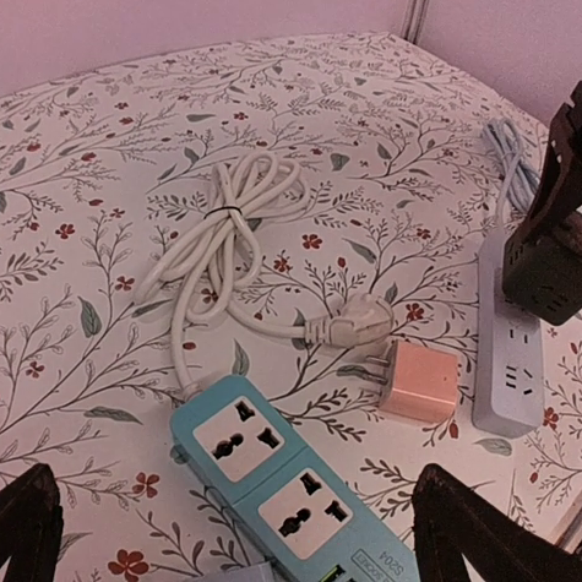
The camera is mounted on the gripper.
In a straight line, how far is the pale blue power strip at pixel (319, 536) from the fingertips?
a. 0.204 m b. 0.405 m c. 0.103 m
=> c
